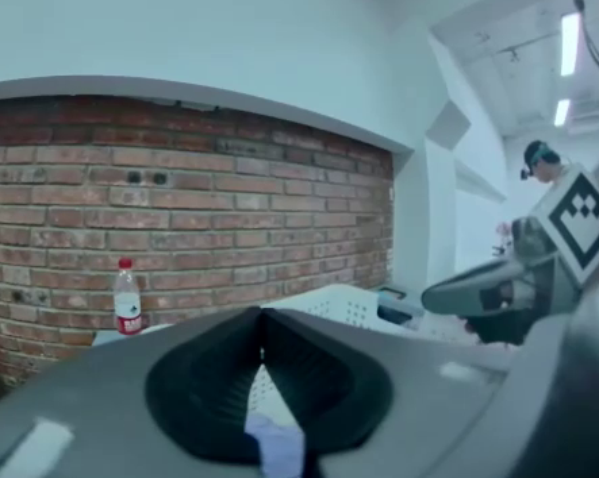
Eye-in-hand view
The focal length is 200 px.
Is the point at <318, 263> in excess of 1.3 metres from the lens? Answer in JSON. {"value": false}
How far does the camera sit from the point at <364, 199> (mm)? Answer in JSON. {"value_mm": 919}
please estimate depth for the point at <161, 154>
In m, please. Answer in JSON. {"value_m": 0.449}
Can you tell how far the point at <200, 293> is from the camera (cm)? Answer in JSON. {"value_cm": 56.2}
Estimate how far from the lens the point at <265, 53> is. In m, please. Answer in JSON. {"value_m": 0.441}
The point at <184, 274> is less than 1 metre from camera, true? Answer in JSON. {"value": true}
